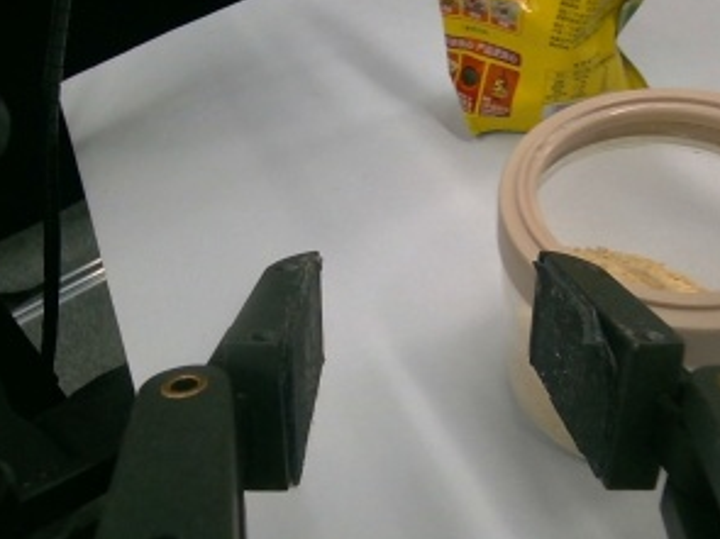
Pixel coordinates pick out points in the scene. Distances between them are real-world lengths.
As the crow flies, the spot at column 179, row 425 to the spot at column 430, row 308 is 0.173 m.
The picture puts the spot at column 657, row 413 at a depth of 0.070 m.
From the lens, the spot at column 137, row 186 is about 0.332 m away.
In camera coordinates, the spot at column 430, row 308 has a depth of 0.228 m.
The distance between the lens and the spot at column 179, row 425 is 0.063 m.
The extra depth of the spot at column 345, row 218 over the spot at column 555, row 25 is 0.054 m.
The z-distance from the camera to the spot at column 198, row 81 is 0.392 m.
